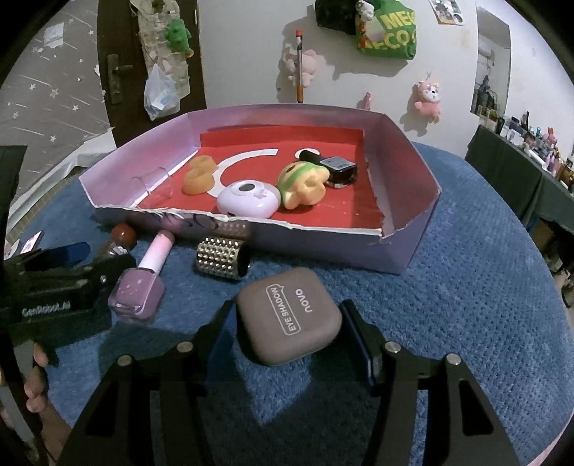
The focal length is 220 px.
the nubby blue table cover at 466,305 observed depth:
0.116 m
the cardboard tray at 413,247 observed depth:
0.119 m
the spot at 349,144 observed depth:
0.279 m
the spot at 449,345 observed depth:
0.099 m
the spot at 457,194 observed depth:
0.220 m
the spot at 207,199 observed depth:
0.210 m
